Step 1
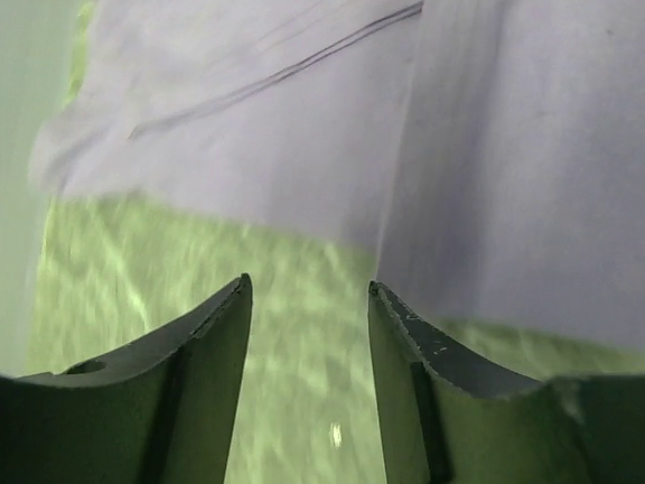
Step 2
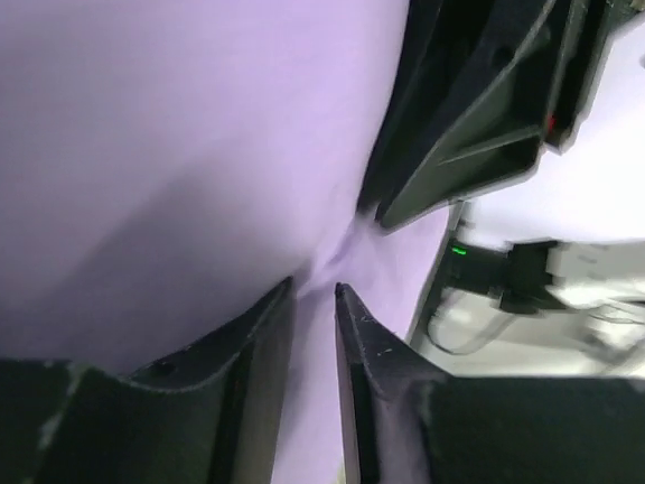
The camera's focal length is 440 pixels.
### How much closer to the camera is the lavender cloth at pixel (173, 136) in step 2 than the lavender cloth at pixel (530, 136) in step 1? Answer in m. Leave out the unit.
0.076

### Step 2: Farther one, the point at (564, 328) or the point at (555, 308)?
point at (564, 328)

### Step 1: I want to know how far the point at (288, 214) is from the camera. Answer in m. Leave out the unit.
0.233

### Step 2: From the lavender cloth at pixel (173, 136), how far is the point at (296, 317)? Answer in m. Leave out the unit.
0.079

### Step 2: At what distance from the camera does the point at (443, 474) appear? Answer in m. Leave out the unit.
0.032

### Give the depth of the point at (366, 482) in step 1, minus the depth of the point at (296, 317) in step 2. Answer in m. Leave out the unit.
0.054

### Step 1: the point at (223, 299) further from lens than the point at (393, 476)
Yes

